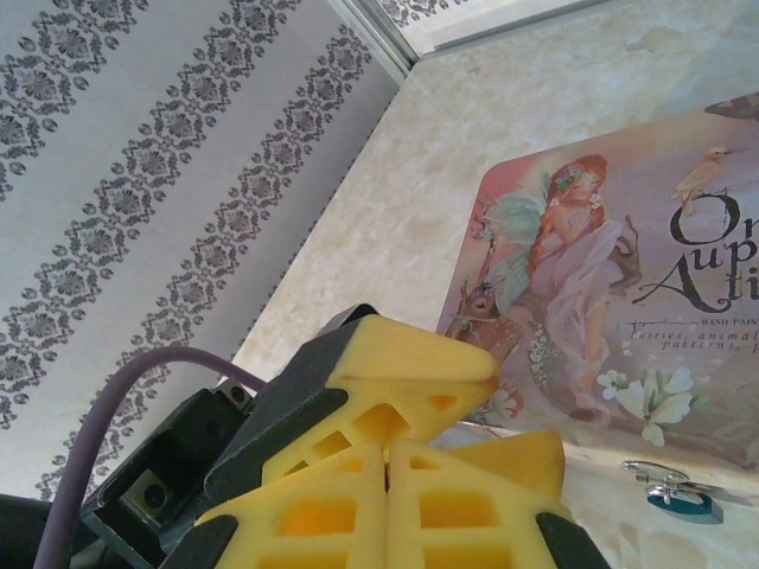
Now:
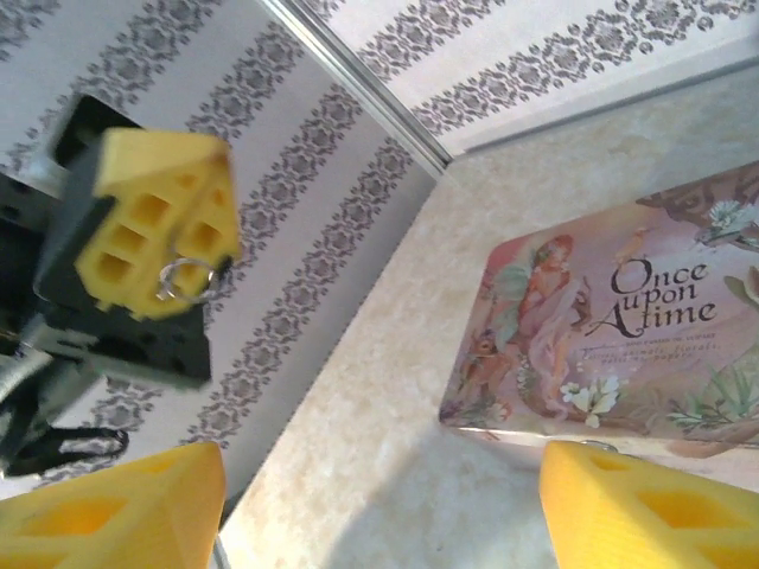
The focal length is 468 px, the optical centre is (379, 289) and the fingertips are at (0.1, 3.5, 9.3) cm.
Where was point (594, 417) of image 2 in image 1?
[656, 429]
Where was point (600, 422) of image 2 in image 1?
[666, 438]
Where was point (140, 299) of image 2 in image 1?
out of view
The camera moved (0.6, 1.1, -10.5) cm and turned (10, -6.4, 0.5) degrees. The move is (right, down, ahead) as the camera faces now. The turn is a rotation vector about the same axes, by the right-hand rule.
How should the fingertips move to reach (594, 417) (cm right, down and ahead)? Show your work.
In image 1: (656, 429)
Lens distortion: small
Corrected for the turn = (656, 429) rotated by (-10, 6.4, -0.5) degrees = (759, 537)
Parallax in x = 759 - 594 = 165 px
Pixels from centre = 759 - 379 = 380 px
Depth = (focal length * move right - pixels from centre * move ahead) / parallax = (468 * 0.6 - 380 * (-10.5)) / 165 = (280.8 - (-3990)) / 165 = 4270.8 / 165 = 25.9 cm
Right of the camera: about 12.0 cm
Down from the camera: about 7.2 cm
From the fingertips = (right, down, depth) - fingertips = (12.0, 7.2, 25.9) - (0.1, 3.5, 9.3) = (11.9, 3.7, 16.6) cm
Between the fingers? no
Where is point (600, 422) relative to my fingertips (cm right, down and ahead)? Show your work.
In image 1: (666, 438)
Lens distortion: small
Corrected for the turn = (666, 438) rotated by (-10, 6.4, -0.5) degrees = (773, 549)
Parallax in x = 773 - 600 = 173 px
Pixels from centre = 773 - 379 = 394 px
Depth = (focal length * move right - pixels from centre * move ahead) / parallax = (468 * 0.6 - 394 * (-10.5)) / 173 = (280.8 - (-4137)) / 173 = 4417.8 / 173 = 25.5 cm
Right of the camera: about 12.2 cm
Down from the camera: about 7.3 cm
From the fingertips = (right, down, depth) - fingertips = (12.2, 7.3, 25.5) - (0.1, 3.5, 9.3) = (12.1, 3.8, 16.2) cm
Between the fingers? no
